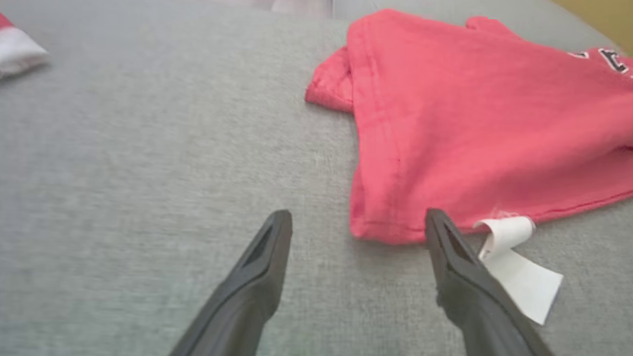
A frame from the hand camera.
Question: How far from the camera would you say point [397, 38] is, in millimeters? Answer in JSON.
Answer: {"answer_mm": 218}

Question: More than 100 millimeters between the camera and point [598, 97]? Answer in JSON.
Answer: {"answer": true}

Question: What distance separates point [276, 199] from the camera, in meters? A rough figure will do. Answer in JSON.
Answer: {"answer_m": 0.15}

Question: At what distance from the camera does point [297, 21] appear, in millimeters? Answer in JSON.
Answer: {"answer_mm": 321}

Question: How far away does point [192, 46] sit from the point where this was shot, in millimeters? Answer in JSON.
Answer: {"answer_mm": 248}

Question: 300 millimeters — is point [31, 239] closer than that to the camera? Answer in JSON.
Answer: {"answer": true}

